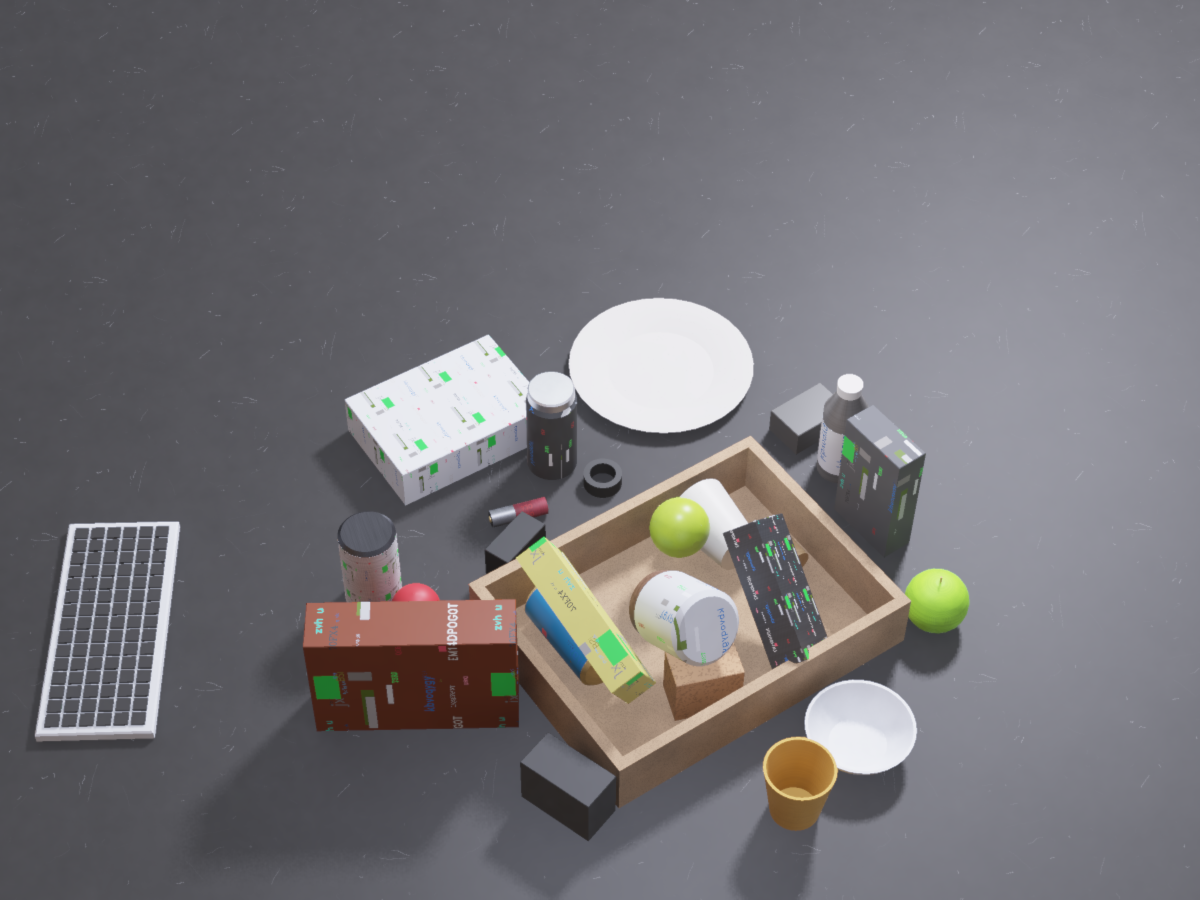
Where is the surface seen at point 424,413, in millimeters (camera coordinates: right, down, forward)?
(-215, -45, 2607)

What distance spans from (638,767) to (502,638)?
0.20 meters

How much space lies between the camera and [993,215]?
2.93m

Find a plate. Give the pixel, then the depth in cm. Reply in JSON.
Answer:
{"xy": [661, 365], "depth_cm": 273.7}

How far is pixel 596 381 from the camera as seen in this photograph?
2.71 meters

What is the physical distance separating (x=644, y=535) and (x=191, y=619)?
540mm

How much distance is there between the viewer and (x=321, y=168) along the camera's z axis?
9.799ft

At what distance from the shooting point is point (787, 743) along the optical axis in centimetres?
227.4

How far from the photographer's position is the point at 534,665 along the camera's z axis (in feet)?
7.68

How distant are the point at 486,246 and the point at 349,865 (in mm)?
957

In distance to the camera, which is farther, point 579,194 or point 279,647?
point 579,194

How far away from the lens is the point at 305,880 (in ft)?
7.38

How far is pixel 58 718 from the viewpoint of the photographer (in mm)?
2360

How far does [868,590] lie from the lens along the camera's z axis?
2450mm

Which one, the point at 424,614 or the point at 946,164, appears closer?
the point at 424,614

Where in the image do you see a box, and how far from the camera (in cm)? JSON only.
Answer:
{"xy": [879, 480], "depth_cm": 246.3}

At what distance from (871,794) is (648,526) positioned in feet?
1.40

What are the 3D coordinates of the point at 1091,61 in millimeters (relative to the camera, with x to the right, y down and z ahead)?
(727, -575, 3154)

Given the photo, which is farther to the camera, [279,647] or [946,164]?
[946,164]
